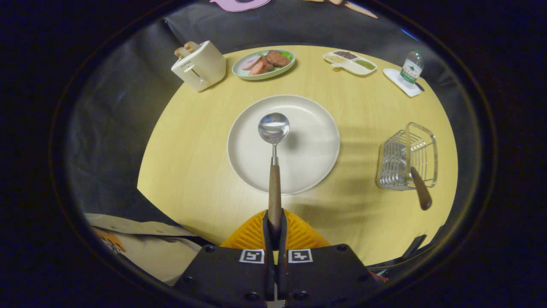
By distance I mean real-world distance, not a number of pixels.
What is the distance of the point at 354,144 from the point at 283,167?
0.146 metres

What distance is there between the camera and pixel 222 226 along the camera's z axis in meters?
0.244

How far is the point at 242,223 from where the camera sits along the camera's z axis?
239 millimetres

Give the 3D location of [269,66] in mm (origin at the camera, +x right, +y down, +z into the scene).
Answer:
(-23, -318, 325)

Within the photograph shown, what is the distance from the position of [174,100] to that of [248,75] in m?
0.373

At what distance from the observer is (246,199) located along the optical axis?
251mm

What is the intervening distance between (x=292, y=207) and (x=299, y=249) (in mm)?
161

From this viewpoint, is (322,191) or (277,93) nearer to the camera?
(322,191)

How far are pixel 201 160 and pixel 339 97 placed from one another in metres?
0.367

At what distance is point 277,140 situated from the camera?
176 millimetres

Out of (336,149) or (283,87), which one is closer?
(336,149)

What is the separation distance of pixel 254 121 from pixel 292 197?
0.190 metres

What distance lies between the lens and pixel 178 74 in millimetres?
271

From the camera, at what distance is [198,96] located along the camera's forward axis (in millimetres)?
388

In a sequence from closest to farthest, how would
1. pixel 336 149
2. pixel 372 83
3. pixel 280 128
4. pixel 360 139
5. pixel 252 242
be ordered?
pixel 252 242 → pixel 280 128 → pixel 336 149 → pixel 360 139 → pixel 372 83

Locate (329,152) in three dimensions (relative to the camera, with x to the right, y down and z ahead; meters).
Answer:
(0.092, -0.015, 0.230)

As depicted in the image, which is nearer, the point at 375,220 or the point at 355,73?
the point at 375,220

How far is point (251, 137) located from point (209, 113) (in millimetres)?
184

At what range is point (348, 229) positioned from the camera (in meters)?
0.198

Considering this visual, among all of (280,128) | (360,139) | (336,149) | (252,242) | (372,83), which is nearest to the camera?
(252,242)

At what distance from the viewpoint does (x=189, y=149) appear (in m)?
0.321

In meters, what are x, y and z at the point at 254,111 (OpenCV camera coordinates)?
(-0.047, -0.119, 0.278)

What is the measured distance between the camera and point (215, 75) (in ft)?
1.131
